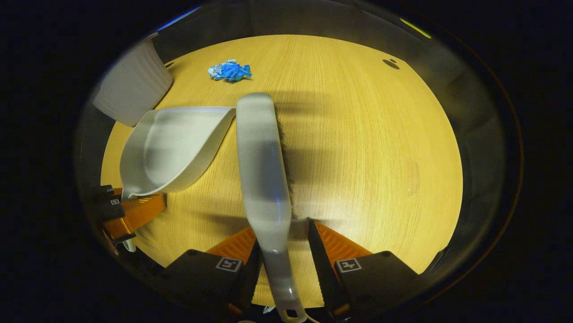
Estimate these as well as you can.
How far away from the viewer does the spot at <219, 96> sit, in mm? 182 millimetres or so.
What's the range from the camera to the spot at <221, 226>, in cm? Roughly 13.5 centimetres.
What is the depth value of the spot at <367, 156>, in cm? Looks like 15.0 centimetres.
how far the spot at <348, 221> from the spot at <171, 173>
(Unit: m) 0.235 metres
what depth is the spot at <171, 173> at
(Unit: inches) It's about 5.9 inches away.
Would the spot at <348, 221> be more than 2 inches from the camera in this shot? Yes
